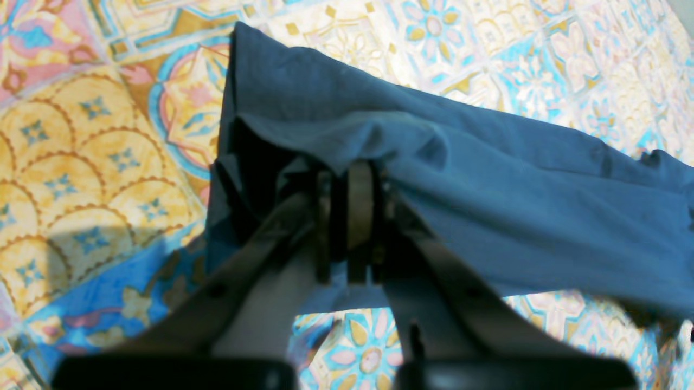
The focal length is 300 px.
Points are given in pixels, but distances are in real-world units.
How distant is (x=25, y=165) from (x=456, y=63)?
283 mm

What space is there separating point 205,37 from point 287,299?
16.4cm

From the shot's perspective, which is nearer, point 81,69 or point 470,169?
point 81,69

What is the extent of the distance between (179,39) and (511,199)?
25.0 centimetres

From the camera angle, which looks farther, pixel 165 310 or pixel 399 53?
pixel 399 53

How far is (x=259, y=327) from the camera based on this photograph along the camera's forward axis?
69 millimetres

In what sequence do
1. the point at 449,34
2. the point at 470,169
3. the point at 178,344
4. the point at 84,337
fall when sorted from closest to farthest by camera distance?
the point at 178,344 < the point at 84,337 < the point at 470,169 < the point at 449,34

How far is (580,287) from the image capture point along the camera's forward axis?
0.265 m

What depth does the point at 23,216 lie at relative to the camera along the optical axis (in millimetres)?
130

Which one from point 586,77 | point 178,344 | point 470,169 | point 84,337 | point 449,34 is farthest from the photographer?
point 586,77

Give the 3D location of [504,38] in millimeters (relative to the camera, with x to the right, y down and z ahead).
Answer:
(144, -152, 278)

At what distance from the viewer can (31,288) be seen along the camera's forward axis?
129 millimetres

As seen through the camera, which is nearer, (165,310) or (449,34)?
(165,310)

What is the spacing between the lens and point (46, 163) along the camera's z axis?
0.445 feet

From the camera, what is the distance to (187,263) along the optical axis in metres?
0.155

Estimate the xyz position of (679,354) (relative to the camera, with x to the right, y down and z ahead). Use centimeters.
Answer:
(39.9, 19.1, 34.9)

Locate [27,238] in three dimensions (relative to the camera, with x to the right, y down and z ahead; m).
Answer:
(-0.147, 0.018, 0.130)

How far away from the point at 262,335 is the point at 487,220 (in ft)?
0.636

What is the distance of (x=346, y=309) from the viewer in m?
0.188

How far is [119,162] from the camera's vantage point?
5.80 inches

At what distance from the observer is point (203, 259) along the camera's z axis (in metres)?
0.158

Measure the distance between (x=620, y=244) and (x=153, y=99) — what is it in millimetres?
405

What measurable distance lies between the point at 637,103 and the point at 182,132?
509 millimetres
